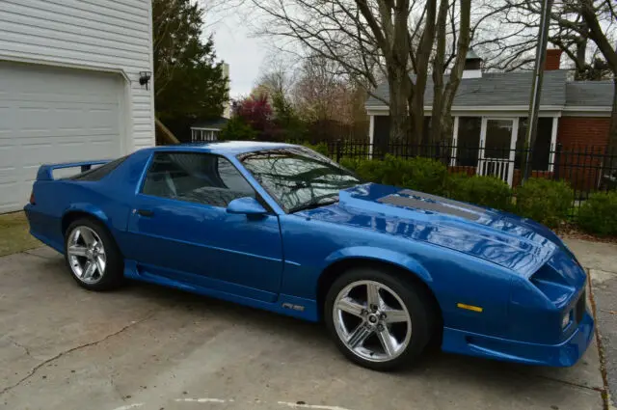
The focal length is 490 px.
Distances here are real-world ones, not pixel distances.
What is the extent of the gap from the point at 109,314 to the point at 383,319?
7.63ft

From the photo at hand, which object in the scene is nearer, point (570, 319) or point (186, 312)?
point (570, 319)

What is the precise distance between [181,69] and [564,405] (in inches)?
849

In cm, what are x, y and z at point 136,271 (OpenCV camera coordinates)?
(-150, 58, 429)

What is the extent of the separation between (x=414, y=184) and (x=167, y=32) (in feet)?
51.8

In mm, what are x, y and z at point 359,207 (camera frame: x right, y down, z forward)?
(371, 21, 3607)

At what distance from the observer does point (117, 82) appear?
977 cm

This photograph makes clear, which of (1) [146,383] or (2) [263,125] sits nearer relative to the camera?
(1) [146,383]

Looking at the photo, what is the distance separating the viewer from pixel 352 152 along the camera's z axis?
393 inches

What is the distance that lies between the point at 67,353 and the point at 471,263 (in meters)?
2.75

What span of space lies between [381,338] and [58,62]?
779 centimetres

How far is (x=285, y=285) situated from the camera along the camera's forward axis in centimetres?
344

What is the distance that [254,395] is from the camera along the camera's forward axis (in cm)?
291

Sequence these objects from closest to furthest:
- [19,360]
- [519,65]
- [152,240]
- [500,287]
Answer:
[500,287], [19,360], [152,240], [519,65]

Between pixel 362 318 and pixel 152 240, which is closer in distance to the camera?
pixel 362 318

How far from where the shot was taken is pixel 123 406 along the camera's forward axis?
9.16 feet

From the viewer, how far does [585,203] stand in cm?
726

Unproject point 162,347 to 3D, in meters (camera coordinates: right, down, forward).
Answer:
(-1.04, 1.02, 3.50)

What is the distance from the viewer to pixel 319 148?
362 inches

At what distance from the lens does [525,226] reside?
12.1ft

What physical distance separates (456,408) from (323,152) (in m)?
6.72

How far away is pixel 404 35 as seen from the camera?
10.5 m

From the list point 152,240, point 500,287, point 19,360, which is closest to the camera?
point 500,287
